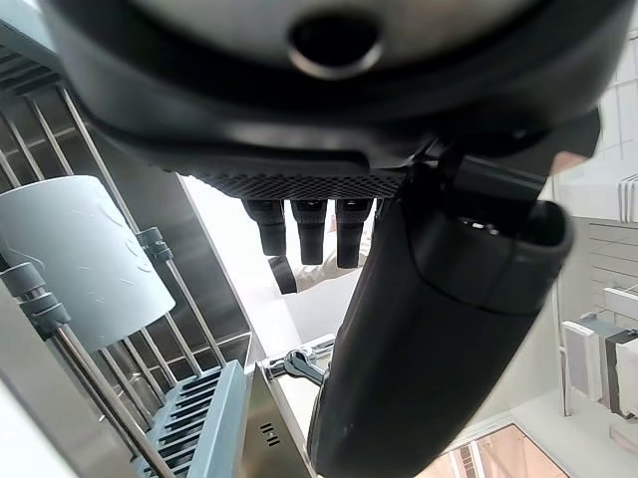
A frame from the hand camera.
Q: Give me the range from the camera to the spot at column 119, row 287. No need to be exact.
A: 22 cm
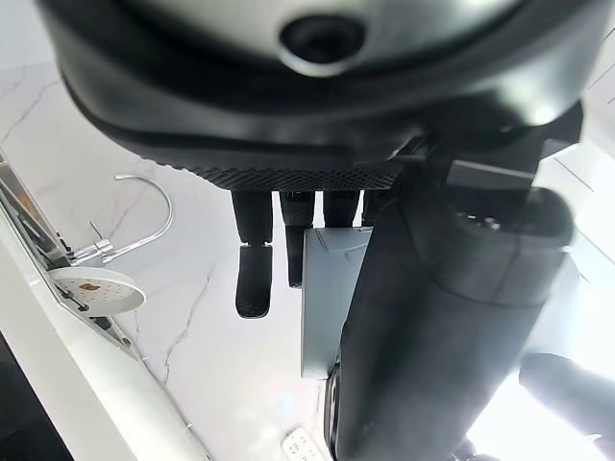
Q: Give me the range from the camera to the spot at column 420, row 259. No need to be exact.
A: 6 cm
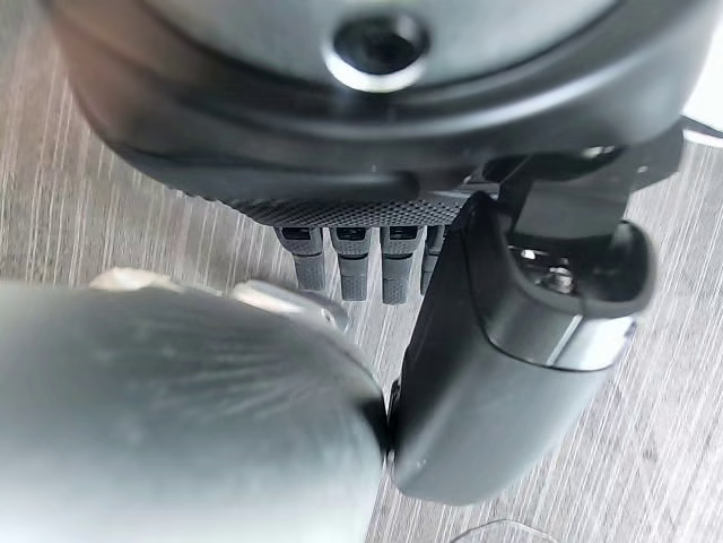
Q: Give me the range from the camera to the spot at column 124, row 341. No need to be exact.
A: 7 cm
